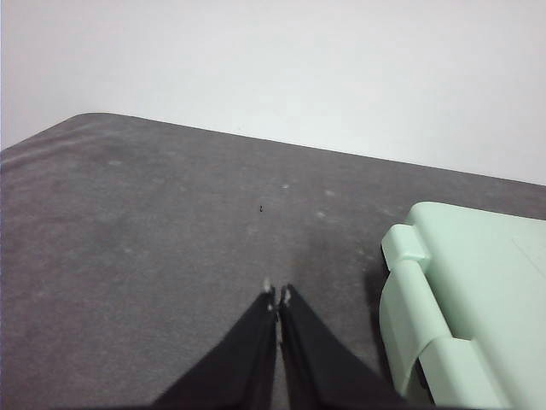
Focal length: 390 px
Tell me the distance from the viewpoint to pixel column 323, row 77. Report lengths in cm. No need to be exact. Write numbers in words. Sixty-six centimetres.
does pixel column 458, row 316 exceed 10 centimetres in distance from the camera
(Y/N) Y.
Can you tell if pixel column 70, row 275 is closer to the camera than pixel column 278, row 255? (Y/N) Y.
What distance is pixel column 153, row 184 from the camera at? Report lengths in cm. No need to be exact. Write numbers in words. Forty-nine centimetres.
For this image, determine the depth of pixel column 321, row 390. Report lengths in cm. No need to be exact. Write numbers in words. Seven centimetres.
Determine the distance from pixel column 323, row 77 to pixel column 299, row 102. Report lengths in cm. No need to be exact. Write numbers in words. Six centimetres.
